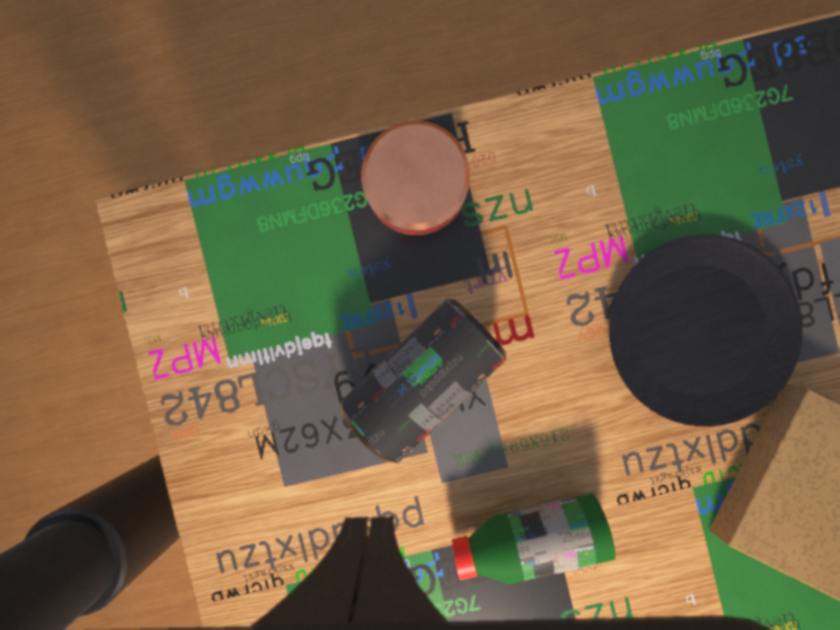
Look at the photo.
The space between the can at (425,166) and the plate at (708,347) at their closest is 14.5 cm.
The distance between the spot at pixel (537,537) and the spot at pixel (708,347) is 21.1 cm.
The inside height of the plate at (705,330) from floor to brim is 0.9 cm.
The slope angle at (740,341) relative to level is 0 degrees.
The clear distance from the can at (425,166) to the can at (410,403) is 5.7 cm.
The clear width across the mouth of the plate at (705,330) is 15.5 cm.
